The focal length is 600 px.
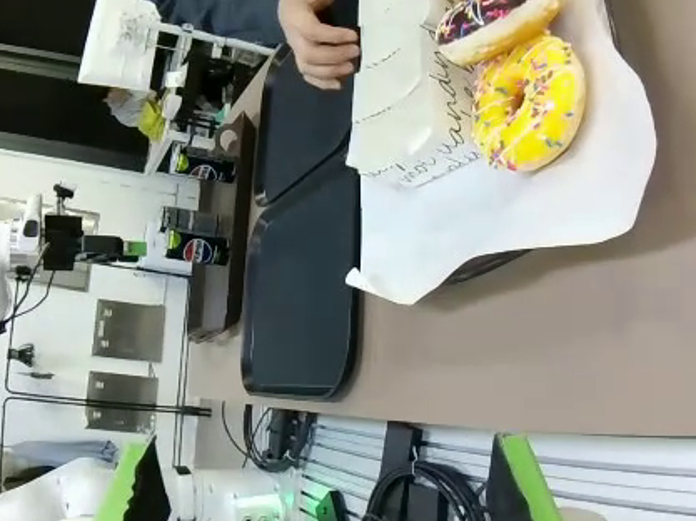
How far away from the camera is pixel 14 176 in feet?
10.67

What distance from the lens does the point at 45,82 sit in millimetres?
3474

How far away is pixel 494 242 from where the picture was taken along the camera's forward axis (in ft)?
1.23

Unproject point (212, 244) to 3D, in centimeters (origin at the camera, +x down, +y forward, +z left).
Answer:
(-2.8, 102.4, 23.3)

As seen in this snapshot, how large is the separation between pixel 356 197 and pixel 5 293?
0.59 metres

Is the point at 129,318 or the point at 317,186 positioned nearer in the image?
the point at 317,186

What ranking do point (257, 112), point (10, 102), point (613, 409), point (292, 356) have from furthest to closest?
1. point (10, 102)
2. point (257, 112)
3. point (292, 356)
4. point (613, 409)

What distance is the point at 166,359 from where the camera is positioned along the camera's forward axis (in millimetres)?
3484

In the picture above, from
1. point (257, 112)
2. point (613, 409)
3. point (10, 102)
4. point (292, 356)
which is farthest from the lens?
point (10, 102)

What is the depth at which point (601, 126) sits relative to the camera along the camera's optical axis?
0.32m

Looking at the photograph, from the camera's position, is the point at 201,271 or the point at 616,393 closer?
the point at 616,393

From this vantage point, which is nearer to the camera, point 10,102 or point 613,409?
point 613,409

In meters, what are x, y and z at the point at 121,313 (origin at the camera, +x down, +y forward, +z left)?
(0.309, 3.401, 1.342)

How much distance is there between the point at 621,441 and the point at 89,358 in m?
3.36

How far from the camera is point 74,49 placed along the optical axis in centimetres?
356.5

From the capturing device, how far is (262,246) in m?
0.85

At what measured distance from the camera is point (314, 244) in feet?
2.29

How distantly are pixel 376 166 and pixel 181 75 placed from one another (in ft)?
7.80

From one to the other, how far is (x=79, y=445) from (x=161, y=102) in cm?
199.2

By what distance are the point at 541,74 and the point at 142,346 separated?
342.0 cm

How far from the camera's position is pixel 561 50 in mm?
331

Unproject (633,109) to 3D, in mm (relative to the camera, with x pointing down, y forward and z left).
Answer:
(-79, 286, -150)

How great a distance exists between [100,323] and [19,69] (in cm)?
175.9
